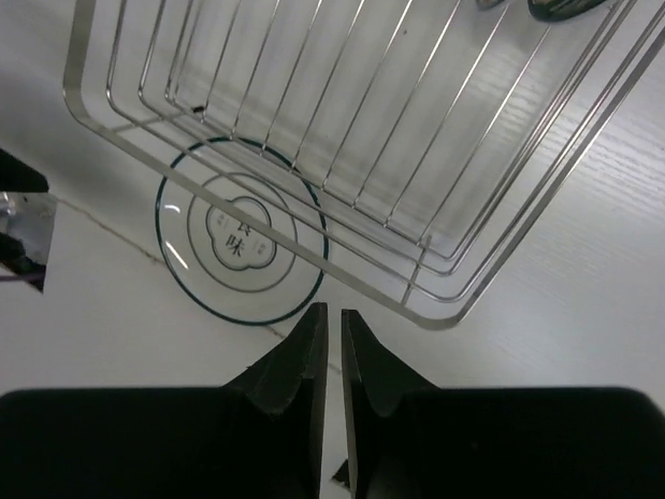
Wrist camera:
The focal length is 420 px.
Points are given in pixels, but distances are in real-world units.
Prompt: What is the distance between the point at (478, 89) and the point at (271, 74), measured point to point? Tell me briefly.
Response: Close to 16.7 cm.

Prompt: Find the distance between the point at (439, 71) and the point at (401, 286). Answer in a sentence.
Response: My estimate is 17.7 cm.

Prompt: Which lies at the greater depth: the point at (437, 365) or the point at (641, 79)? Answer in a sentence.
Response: That's the point at (437, 365).

